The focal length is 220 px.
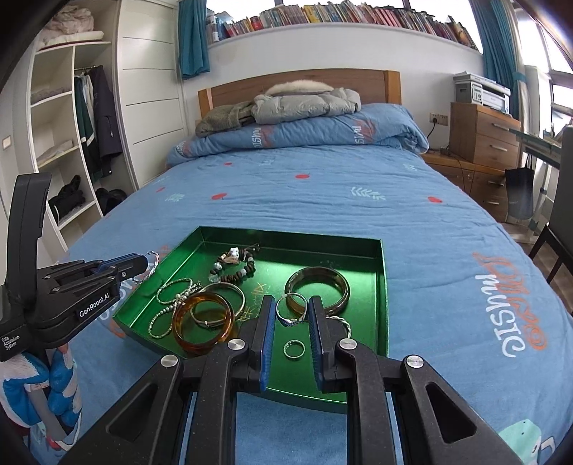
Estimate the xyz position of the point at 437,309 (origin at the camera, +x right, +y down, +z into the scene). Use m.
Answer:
(0.173, 0.078, 0.213)

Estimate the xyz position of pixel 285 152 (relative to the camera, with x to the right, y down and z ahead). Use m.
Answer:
(-0.028, -0.437, 0.991)

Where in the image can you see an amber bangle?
[202,324]

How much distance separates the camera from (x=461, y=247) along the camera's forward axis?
301 mm

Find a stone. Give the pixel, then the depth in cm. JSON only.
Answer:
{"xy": [291, 310], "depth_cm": 23.8}

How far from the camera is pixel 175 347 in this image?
0.202 metres

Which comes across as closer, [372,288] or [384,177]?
[372,288]

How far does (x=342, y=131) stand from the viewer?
1027 millimetres

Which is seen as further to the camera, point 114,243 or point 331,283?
point 114,243

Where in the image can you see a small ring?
[294, 349]

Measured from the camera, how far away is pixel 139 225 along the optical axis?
489mm

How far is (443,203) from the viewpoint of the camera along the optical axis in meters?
0.446

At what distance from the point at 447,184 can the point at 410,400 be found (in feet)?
2.517

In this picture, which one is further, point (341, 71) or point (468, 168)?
point (341, 71)

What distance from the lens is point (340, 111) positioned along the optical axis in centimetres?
101.5

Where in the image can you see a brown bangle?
(317, 288)

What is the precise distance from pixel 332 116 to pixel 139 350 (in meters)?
1.245

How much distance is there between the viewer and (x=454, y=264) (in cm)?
26.9

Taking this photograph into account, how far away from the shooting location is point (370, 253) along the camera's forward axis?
0.299 meters

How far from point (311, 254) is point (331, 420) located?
0.741 feet

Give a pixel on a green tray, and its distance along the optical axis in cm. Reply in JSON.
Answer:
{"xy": [382, 283], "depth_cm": 23.2}

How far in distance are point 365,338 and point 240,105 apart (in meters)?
1.372
